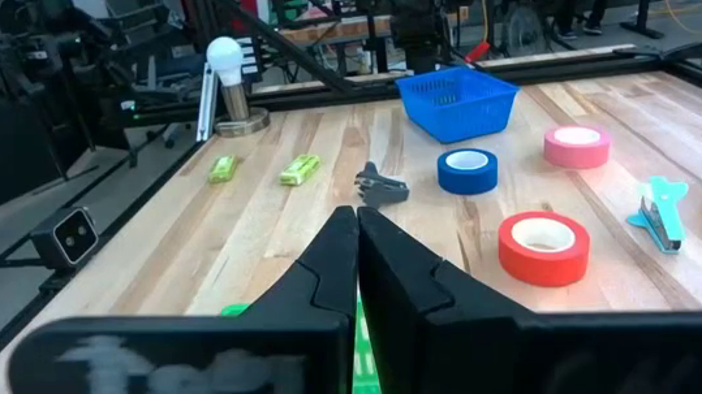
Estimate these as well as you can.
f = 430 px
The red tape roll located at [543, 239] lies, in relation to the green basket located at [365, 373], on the right side of it in the image.
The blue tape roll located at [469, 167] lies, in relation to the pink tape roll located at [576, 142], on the left side of it in the image.
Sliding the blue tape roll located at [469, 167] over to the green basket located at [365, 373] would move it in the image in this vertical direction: down.
